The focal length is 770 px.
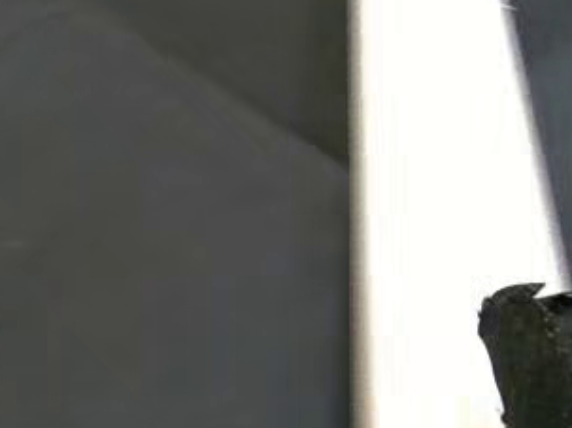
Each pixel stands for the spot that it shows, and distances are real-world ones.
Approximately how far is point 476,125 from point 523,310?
0.116 meters

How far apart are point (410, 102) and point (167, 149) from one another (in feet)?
0.216

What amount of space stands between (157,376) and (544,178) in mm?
104

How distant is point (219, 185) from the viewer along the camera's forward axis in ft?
0.647

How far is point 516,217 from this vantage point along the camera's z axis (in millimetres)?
189

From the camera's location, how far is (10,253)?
18.4 cm

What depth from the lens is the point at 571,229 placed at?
0.187m

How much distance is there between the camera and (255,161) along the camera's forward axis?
20.2 cm

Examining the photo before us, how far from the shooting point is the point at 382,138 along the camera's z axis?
20.4cm

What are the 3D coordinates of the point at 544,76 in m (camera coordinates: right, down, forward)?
(0.067, -0.036, 0.216)

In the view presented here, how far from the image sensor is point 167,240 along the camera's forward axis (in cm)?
18.7

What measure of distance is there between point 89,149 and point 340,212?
0.070 metres

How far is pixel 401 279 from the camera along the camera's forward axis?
18.0cm

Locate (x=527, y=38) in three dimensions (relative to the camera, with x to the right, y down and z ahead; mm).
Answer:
(65, -48, 225)

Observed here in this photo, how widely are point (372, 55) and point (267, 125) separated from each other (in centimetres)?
3.8

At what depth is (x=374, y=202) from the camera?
193 millimetres

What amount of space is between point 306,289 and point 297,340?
1.3 cm

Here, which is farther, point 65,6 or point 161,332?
point 65,6

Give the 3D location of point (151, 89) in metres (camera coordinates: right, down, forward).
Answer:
(-0.039, -0.036, 0.217)
